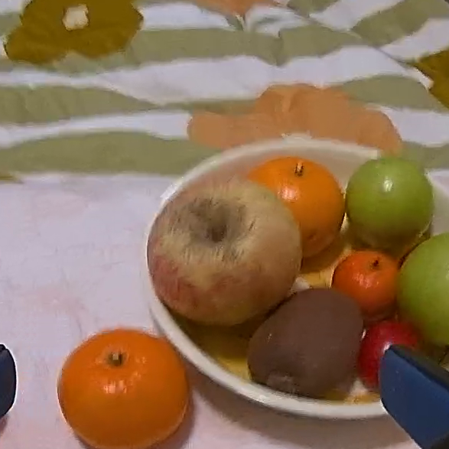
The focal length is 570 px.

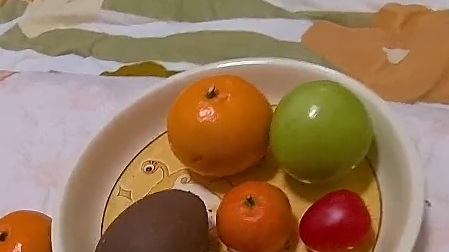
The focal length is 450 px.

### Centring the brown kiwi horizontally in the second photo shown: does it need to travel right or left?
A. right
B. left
A

